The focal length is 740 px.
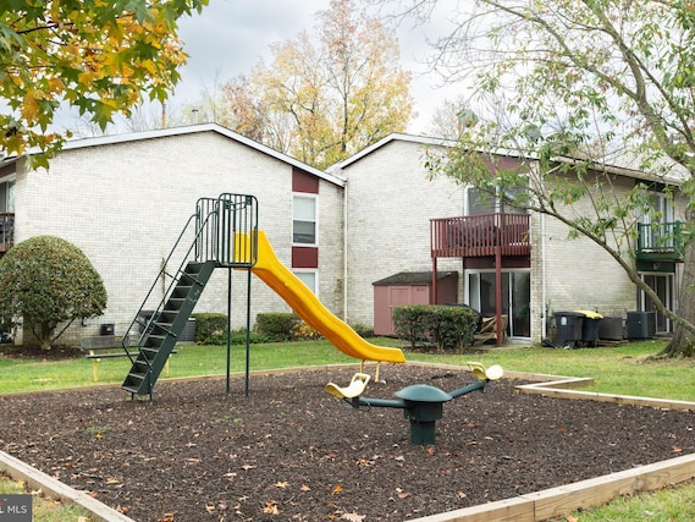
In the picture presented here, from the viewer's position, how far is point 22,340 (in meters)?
20.6

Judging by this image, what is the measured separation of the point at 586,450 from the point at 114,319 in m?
17.1

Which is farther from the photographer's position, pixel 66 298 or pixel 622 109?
pixel 66 298

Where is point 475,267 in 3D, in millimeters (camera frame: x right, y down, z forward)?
(4033, 192, 23411)

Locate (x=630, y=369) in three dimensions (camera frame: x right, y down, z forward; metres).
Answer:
(5.75, 2.21, 15.14)

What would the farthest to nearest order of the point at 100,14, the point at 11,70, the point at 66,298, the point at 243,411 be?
the point at 66,298 > the point at 243,411 > the point at 11,70 > the point at 100,14

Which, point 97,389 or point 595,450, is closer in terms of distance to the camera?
point 595,450

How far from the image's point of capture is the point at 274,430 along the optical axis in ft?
27.7

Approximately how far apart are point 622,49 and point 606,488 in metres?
7.26

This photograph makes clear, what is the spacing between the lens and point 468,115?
9598mm

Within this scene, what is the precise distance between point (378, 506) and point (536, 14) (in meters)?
9.19

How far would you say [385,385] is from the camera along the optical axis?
1277 cm

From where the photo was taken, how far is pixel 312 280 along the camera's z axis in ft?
87.7

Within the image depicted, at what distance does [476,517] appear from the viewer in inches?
194

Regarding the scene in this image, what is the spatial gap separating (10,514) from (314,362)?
12003 mm

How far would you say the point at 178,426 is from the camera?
8.77 m

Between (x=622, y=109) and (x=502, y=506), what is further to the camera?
(x=622, y=109)

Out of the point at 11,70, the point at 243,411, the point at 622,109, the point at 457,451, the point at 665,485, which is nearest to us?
the point at 11,70

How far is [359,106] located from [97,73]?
34.6 m

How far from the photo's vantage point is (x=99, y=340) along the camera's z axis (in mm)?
13539

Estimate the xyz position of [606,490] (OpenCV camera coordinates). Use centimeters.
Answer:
(197, 175, 569)

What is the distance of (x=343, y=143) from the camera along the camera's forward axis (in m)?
38.8

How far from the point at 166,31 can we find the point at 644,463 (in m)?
5.44
